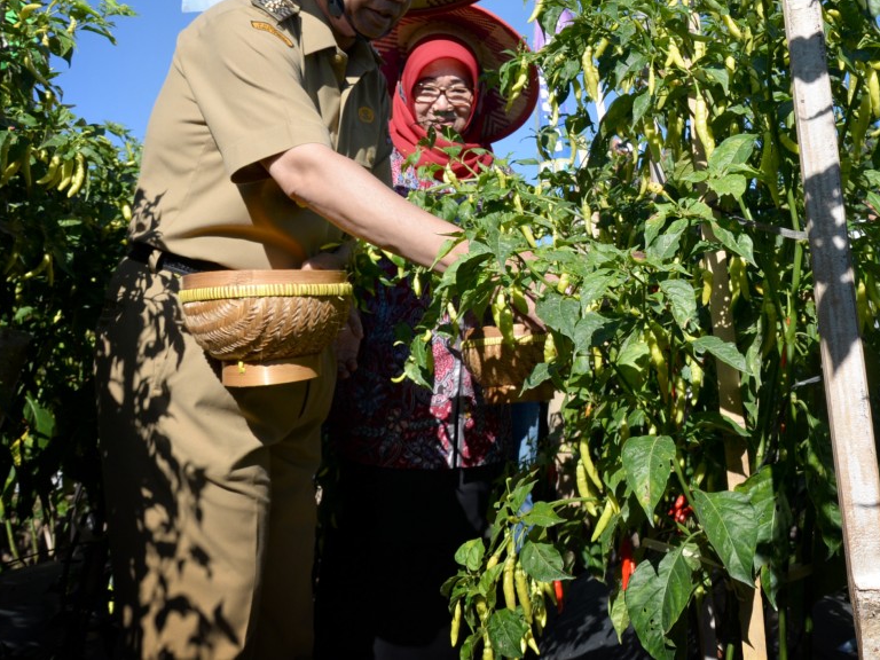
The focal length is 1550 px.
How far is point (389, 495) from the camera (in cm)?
293.4
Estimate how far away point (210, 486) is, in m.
2.393
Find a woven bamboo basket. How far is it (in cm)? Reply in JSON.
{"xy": [266, 321], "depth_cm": 221.8}
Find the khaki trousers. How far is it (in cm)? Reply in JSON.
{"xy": [203, 488], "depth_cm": 239.2}
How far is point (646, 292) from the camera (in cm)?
195.4
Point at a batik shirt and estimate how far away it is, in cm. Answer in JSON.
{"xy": [405, 401], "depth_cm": 293.8}
